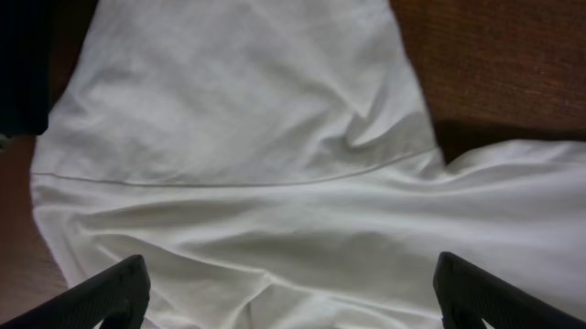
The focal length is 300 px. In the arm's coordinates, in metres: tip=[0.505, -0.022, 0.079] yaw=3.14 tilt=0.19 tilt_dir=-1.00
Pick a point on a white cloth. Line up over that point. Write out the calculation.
White cloth: pixel (239, 163)
Spot straight below the gripper: (308, 180)
Offset right in the picture ≈ -0.042 m
Offset up in the picture ≈ 0.009 m
Picture right, in the arm's axes = (cos(yaw), sin(yaw)) = (cos(3.14), sin(3.14)) = (-1.000, 0.002)
Picture up, in the arm's axes = (-sin(yaw), cos(yaw)) = (-0.002, -1.000)
Move = offset right × picture right + offset up × picture up = -0.042 × (-1.000, 0.002) + 0.009 × (-0.002, -1.000) = (0.042, -0.009) m
New position = tip + move = (0.505, -0.022) + (0.042, -0.009) = (0.547, -0.031) m
Length of the move = √(0.042² + (-0.009)²) = 0.043 m
Lined up before moving (within 0.02 m)? 0.043 ≥ 0.02, so no
